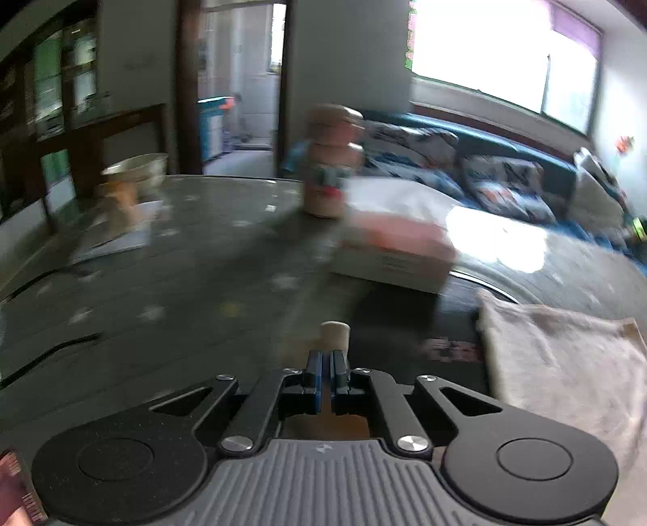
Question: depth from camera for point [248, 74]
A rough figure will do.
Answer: Approx. 3.24 m.

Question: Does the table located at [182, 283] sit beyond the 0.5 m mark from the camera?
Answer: Nope.

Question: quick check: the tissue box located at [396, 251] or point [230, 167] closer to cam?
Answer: The tissue box located at [396, 251].

